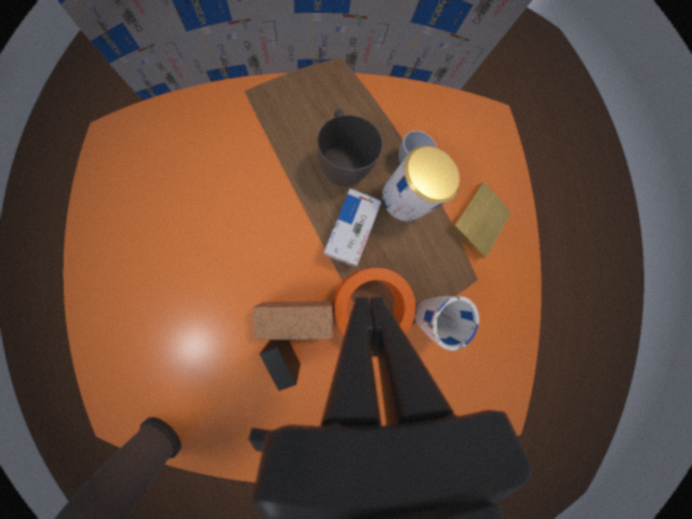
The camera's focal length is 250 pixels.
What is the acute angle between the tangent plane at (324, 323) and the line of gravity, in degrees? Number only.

90

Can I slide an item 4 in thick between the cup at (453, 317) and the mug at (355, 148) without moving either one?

Yes

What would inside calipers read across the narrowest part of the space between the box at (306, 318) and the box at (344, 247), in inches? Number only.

2

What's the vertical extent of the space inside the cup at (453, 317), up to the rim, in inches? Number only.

3

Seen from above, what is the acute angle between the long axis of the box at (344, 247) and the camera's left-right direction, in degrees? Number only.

69

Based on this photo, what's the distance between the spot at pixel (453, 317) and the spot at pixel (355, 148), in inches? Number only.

12

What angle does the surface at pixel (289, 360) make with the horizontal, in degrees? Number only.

89

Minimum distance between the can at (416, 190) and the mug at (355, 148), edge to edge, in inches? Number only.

1

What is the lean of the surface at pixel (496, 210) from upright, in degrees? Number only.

90

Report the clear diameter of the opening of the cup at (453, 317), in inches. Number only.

2

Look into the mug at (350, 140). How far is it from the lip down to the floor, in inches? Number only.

3

